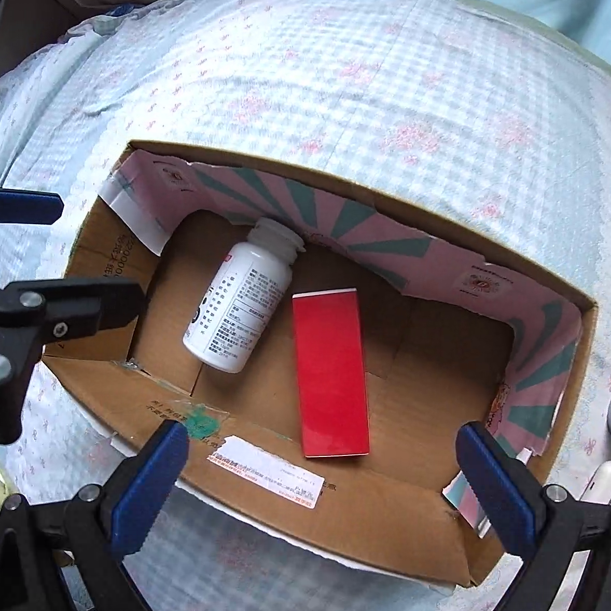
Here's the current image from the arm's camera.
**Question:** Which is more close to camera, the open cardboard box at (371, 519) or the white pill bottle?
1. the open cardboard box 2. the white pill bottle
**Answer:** 1

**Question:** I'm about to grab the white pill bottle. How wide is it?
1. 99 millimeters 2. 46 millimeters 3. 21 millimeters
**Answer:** 2

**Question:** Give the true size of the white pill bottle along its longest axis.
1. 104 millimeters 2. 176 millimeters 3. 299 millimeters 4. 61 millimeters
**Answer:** 1

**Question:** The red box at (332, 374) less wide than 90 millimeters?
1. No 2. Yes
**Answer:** 2

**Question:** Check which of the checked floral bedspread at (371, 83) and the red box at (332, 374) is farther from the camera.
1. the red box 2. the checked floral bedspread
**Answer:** 2

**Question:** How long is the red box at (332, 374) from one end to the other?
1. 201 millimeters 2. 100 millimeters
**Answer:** 2

